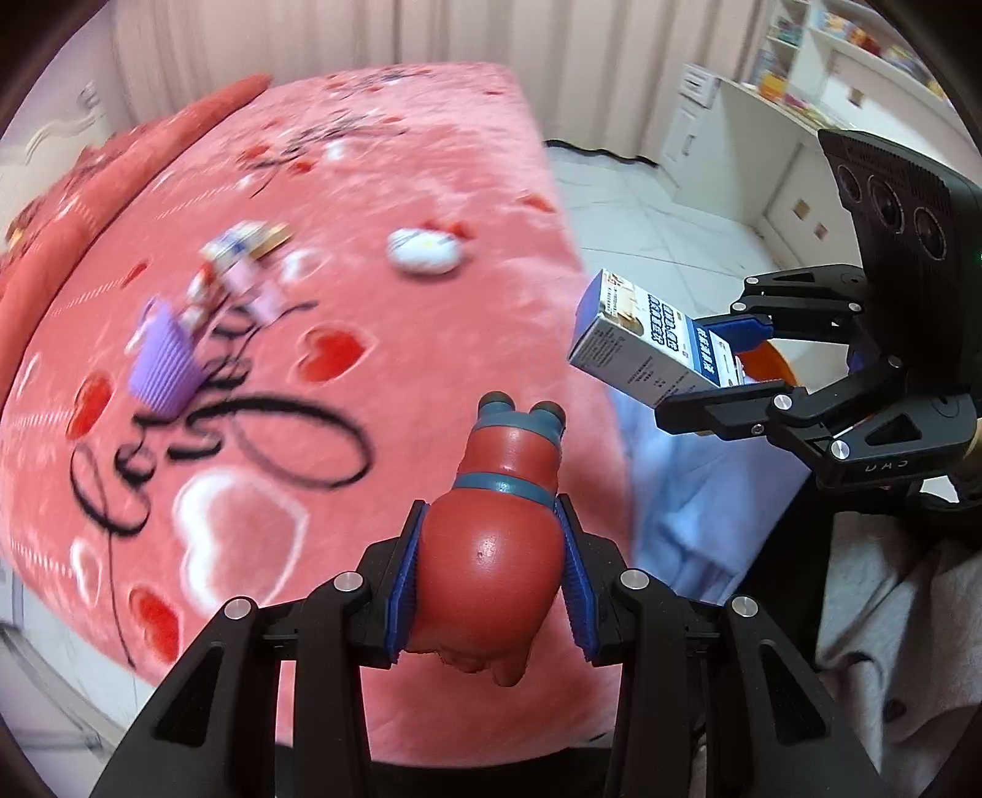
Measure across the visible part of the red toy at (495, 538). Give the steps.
Actual span ≈ 3.7 cm
Endpoints: (421, 524), (564, 551)
Span in the image = √((564 − 421)² + (551 − 524)²) = 146 px
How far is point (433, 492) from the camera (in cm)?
20.8
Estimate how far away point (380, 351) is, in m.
0.25
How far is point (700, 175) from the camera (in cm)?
125.8
